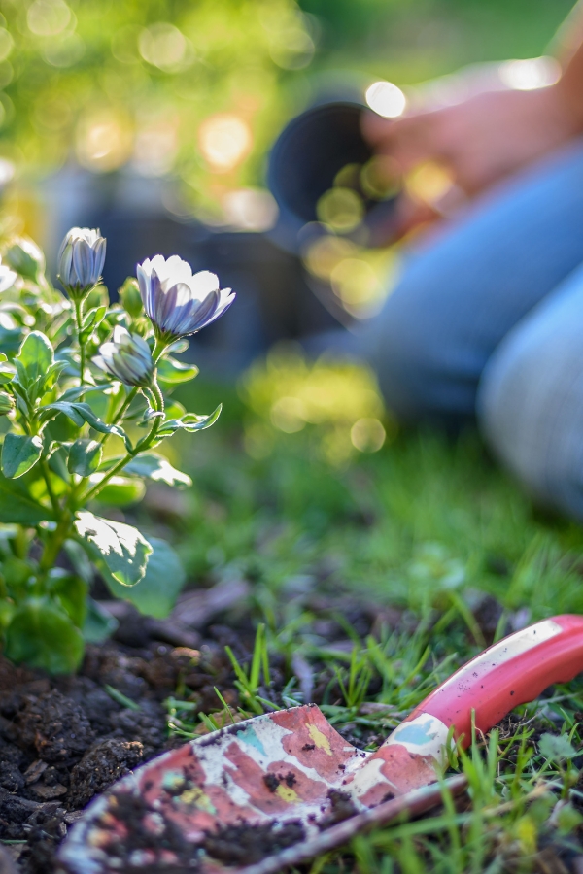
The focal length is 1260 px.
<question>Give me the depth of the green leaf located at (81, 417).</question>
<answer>495 millimeters.</answer>
